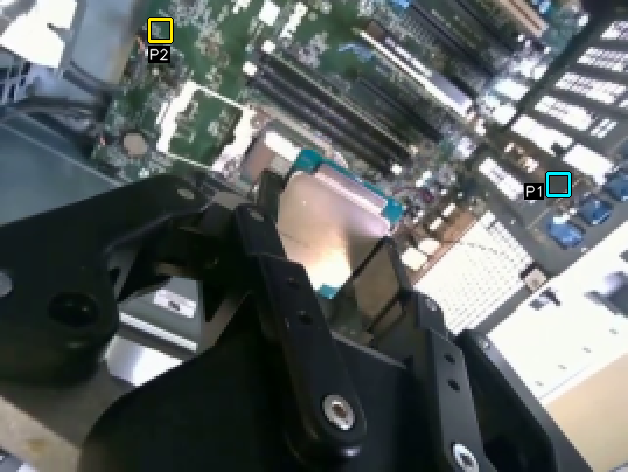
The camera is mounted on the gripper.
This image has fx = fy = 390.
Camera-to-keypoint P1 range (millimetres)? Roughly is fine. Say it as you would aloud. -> two hundred fifty-five millimetres
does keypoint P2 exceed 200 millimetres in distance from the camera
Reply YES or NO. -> YES
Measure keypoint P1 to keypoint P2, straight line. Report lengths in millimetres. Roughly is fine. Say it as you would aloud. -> three hundred five millimetres
